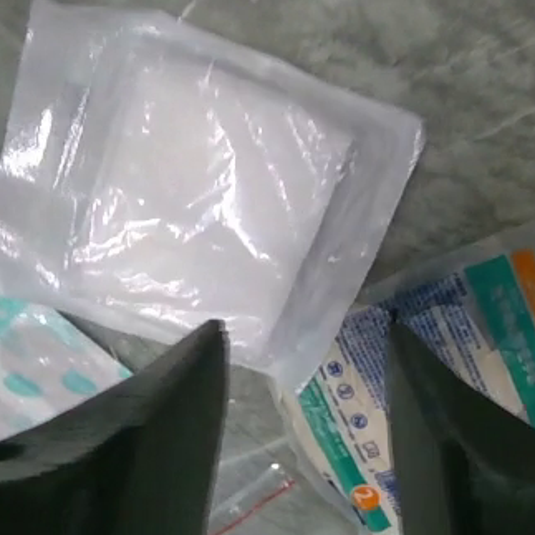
**Question:** Would panning the wrist camera slightly left bring the teal-and-orange printed packet at (514, 342) nearer the image centre?
**Answer:** no

**Question:** If the robot turns its camera a little to the left, does the teal-and-orange printed packet at (514, 342) move toward the middle of the view?
**Answer:** no

